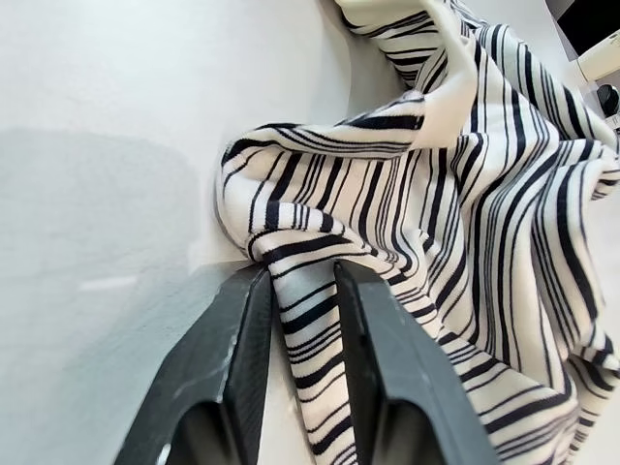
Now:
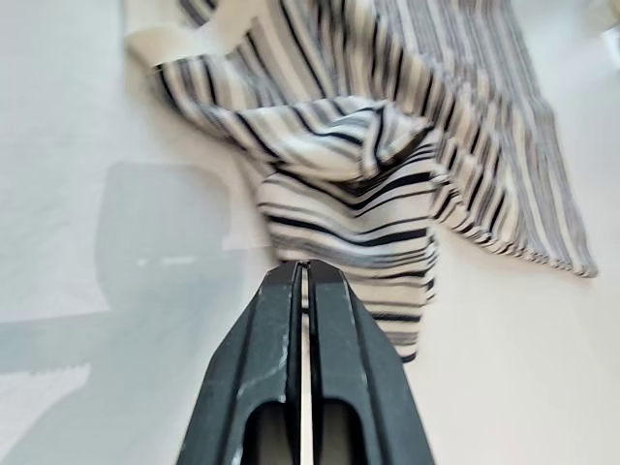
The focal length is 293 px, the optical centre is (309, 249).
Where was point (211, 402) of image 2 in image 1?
on the gripper
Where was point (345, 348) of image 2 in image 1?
on the gripper
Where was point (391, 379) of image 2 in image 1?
on the gripper
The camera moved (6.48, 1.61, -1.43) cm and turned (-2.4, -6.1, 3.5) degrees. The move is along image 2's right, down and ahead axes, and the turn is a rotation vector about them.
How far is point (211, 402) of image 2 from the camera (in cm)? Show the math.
In image 1: it moves with the camera, so can't triangulate
Depth by eye ≈ 5.7 cm
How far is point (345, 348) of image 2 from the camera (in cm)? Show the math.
In image 1: it moves with the camera, so can't triangulate
Depth by eye ≈ 6.2 cm
